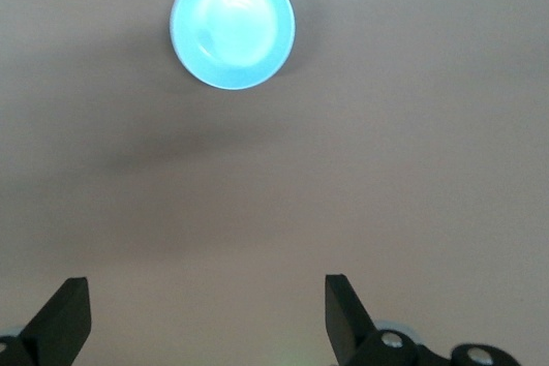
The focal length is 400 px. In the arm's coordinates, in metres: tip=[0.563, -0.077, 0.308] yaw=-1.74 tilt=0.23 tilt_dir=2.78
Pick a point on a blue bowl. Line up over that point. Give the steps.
Blue bowl: pixel (232, 26)
Where the gripper would land: (233, 97)
Error right in the picture ≈ 0.000 m
Error up in the picture ≈ 0.080 m
Picture right, in the arm's axes = (cos(yaw), sin(yaw)) = (cos(-1.74), sin(-1.74)) = (-0.168, -0.986)
Picture up, in the arm's axes = (-sin(yaw), cos(yaw)) = (0.986, -0.168)
Move = error right · picture right + error up · picture up = 0.000 · (-0.168, -0.986) + 0.080 · (0.986, -0.168) = (0.079, -0.013) m
New position = tip + move = (0.563, -0.077) + (0.079, -0.013) = (0.642, -0.090) m
Distance to move = √(0.079² + (-0.013)²) = 0.080 m
Lined up before the move (within 0.02 m)? 0.080 ≥ 0.02, so no
